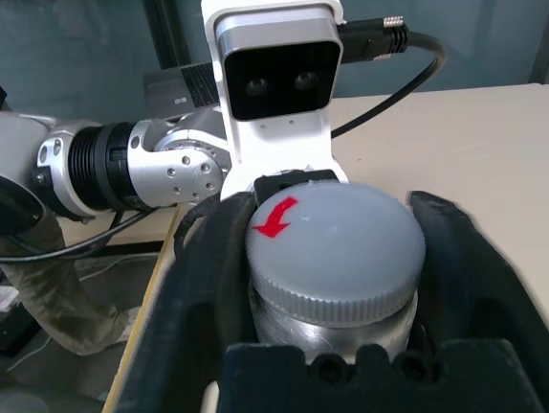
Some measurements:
is the round grey cap thinner than 1.2 in across

No

Looking at this photo, what's the depth of the round grey cap? A rough figure will do. Tell me briefly.

Maybe 4 in.

